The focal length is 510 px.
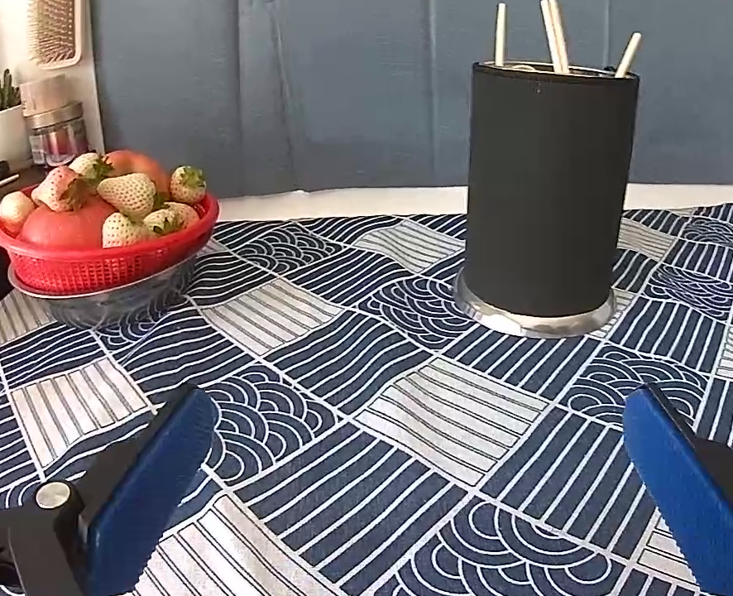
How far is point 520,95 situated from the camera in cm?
25.2

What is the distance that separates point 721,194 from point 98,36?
31.02 inches

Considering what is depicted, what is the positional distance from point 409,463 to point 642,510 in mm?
107

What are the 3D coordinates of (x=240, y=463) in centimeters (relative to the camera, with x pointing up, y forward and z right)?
(-7.8, 22.6, -6.0)

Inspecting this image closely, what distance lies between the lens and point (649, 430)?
0.10m

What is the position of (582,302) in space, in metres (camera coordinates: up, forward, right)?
(-0.005, 0.304, 0.137)

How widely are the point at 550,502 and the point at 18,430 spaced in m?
0.28

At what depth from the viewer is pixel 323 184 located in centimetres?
55.5

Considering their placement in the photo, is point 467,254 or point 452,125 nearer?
point 467,254

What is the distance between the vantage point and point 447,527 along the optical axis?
19.2cm

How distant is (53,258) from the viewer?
26.1 centimetres

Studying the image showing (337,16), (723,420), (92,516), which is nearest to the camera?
(92,516)

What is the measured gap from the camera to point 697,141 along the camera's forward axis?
20.47 inches

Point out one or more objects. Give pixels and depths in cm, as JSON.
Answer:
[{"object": "table", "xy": [268, 368], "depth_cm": 29.1}, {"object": "black cup", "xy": [549, 194], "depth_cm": 27.1}]

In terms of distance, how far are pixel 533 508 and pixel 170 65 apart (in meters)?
0.53

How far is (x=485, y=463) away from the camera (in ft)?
0.73

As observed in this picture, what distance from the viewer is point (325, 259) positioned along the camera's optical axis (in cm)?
41.8

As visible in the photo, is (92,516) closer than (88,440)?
Yes
